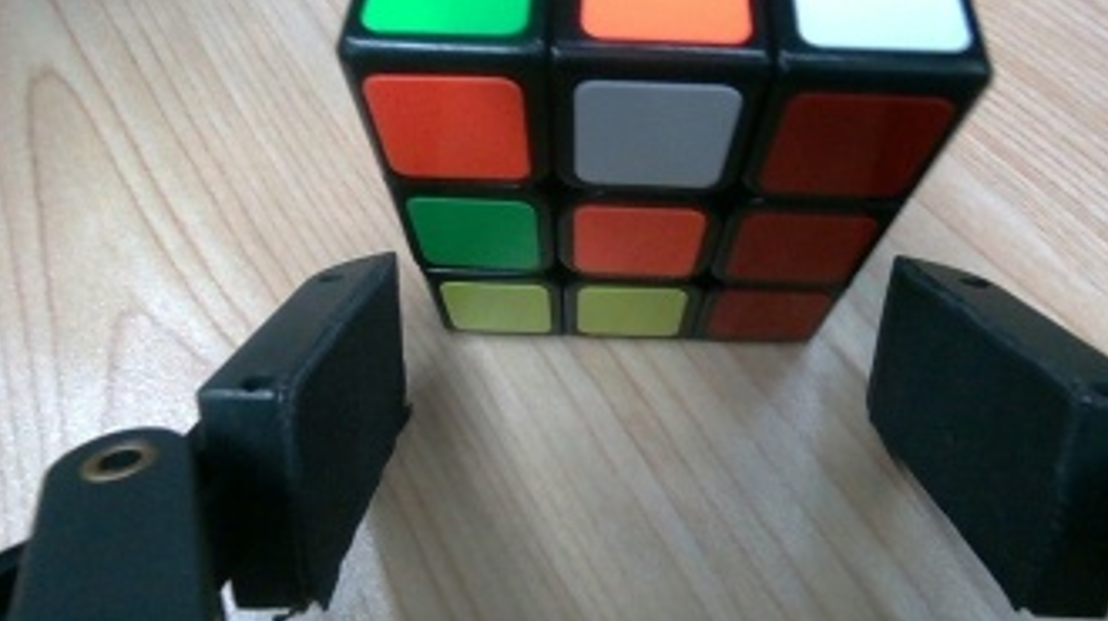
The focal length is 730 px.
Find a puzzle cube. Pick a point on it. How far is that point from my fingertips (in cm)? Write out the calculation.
Where the fingertips would meet: pixel (624, 317), depth ≈ 11.2 cm
Puzzle cube: pixel (663, 109), depth ≈ 5.9 cm
Forward = object depth - fingertip depth = 5.9 - 11.2 = -5.3 cm
Right of the fingertips ≈ -0.1 cm
Down from the fingertips ≈ -2.0 cm
Distance = sqrt(forward^2 + right^2 + down^2) = sqrt((-5.3)^2 + (-0.1)^2 + (-2.0)^2) = 5.7 cm
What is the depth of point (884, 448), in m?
0.100
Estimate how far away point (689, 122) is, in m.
0.060
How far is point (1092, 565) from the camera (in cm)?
6.3
